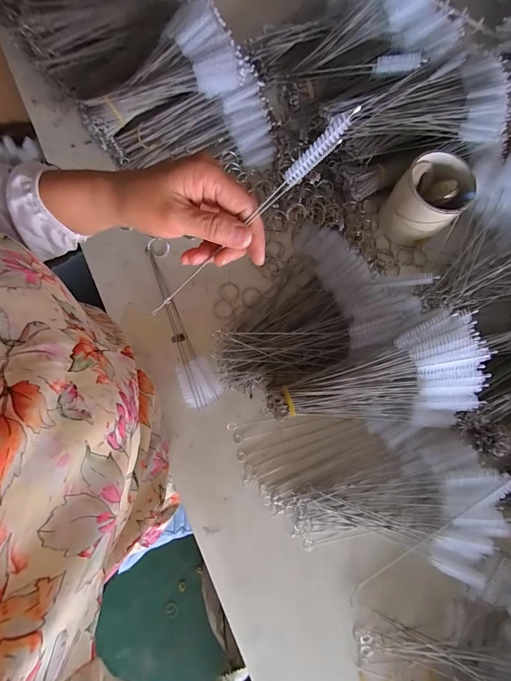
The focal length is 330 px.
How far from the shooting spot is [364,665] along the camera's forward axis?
0.34 m

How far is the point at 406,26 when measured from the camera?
1.312 ft

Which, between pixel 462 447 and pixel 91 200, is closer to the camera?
pixel 91 200

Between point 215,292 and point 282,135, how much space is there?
248mm

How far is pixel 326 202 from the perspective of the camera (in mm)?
436

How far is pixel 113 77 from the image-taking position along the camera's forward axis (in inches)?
17.11

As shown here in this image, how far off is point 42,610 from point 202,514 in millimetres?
222

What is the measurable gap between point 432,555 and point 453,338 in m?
0.23

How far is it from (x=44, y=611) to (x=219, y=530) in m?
0.23

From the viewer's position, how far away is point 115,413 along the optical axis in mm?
232

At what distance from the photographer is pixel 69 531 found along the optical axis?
17.9 cm

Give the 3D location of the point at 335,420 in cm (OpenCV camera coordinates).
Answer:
(9.2, 9.3, 37.8)

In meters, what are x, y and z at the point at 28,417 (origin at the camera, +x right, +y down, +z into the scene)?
(-0.121, 0.041, 0.175)

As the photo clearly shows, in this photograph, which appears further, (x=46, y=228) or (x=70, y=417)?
(x=46, y=228)

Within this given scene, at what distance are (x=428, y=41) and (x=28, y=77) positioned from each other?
50.5 cm

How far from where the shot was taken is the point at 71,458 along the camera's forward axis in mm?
192

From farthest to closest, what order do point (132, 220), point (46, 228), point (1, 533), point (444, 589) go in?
point (444, 589) → point (46, 228) → point (132, 220) → point (1, 533)

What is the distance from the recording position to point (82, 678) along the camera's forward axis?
0.575 feet

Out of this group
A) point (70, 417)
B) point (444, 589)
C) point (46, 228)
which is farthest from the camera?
point (444, 589)

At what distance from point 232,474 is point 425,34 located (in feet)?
1.87

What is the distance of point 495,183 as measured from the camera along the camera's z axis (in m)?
0.39

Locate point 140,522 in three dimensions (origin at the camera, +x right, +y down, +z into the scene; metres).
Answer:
(-0.111, 0.176, 0.316)
